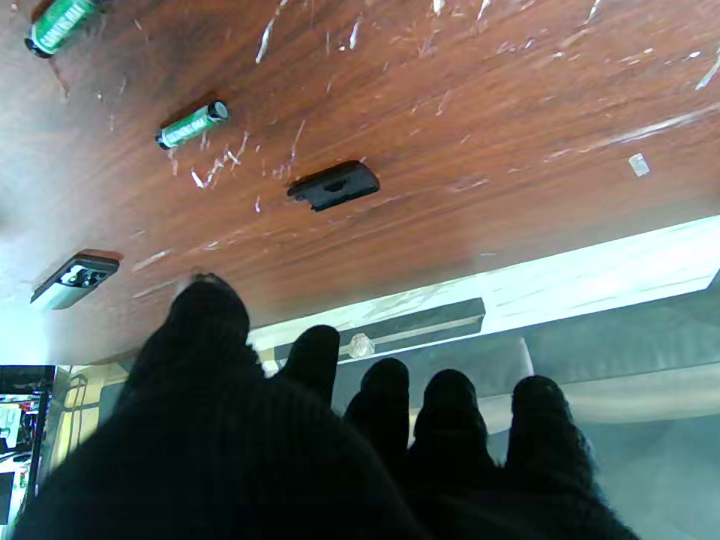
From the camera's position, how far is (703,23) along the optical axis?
0.19m

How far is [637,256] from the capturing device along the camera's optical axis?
0.51 m

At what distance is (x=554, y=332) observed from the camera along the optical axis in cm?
54.6

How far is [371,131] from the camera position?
230mm

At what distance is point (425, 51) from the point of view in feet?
0.60

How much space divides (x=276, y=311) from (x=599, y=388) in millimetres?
411

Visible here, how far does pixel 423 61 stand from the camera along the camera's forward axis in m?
0.19

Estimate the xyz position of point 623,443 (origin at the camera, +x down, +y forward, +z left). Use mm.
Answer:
(199, 487, -302)

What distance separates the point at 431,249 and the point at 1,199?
34.0 cm

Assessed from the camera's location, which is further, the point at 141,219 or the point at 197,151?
the point at 141,219

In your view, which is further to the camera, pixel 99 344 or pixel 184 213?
pixel 99 344

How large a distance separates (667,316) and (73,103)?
23.61 inches

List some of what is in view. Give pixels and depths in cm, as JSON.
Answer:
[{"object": "black remote control", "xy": [74, 280], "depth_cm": 34.0}, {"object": "small black cover", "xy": [334, 184], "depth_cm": 27.0}]

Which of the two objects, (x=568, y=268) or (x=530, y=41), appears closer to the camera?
(x=530, y=41)

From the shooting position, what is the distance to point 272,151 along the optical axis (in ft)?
0.77

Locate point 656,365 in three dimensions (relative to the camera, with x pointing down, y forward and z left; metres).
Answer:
(0.111, 0.491, -0.341)

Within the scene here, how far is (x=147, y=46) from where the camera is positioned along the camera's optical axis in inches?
6.21

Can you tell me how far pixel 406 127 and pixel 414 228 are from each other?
13.6cm
